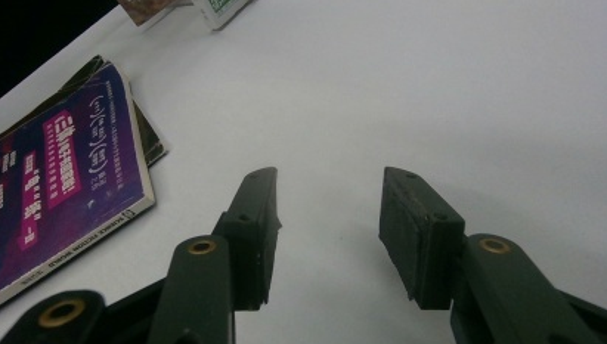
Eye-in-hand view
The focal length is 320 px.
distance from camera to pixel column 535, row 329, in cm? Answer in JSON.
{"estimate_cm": 5}

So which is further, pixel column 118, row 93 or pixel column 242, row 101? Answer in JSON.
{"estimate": "pixel column 118, row 93"}

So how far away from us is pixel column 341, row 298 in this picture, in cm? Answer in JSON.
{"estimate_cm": 12}

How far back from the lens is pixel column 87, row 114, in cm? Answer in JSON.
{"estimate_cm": 26}

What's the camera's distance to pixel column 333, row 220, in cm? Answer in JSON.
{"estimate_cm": 14}

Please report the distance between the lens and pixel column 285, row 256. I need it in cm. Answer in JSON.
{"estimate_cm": 14}

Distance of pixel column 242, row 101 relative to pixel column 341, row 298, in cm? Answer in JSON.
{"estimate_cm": 15}

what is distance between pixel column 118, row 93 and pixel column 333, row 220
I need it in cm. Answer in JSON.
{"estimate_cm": 22}

